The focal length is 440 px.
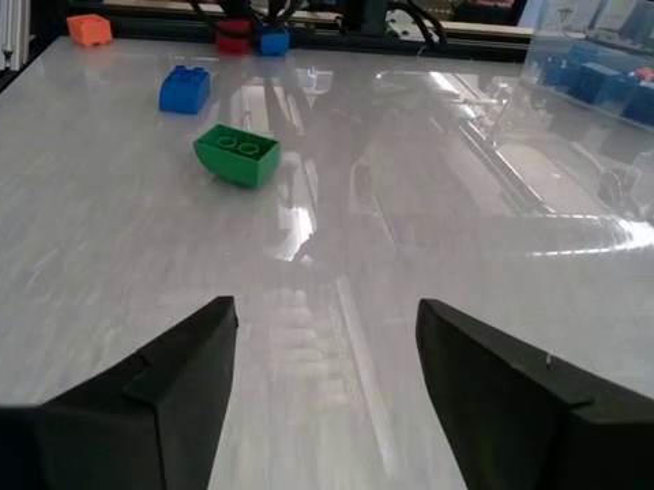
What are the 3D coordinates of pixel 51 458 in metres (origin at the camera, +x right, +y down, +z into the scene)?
(-0.022, 0.017, 0.033)

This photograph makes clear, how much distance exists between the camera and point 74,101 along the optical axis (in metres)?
0.350

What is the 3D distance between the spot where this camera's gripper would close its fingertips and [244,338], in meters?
0.098

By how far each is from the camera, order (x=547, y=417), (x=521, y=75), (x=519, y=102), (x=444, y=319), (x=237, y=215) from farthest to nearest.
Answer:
1. (x=521, y=75)
2. (x=519, y=102)
3. (x=237, y=215)
4. (x=444, y=319)
5. (x=547, y=417)

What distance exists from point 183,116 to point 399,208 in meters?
0.193

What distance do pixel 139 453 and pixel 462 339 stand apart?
6.1 cm

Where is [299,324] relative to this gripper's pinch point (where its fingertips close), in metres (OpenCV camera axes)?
(-0.013, 0.020, 0.099)

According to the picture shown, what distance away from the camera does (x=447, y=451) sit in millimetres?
174

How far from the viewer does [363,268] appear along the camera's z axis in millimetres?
246

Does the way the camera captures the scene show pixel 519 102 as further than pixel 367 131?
Yes

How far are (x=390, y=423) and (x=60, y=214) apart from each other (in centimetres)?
20.9

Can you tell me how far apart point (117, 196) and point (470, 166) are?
0.257m

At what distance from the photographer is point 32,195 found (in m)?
0.250

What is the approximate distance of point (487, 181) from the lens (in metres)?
0.340

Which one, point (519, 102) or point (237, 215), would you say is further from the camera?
point (519, 102)

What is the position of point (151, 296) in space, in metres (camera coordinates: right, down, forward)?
(-0.085, 0.025, 0.207)

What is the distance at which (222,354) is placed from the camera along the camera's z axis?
84 millimetres

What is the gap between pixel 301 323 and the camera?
8.27 inches

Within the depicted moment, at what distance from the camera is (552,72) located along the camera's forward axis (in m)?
0.501

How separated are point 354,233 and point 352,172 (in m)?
0.070

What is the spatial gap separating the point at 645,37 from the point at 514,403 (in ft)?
1.861

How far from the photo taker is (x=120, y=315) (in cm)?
19.6

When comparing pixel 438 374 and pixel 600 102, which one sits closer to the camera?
pixel 438 374

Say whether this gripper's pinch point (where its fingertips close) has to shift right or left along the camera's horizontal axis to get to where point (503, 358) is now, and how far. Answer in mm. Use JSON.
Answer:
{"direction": "right", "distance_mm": 30}

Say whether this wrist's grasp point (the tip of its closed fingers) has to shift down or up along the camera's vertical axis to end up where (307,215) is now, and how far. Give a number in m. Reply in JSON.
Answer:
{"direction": "up", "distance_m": 0.036}

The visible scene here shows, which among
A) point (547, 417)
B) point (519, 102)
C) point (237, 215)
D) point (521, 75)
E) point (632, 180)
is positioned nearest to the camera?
point (547, 417)

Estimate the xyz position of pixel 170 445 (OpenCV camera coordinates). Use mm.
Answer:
(-21, 28, 59)
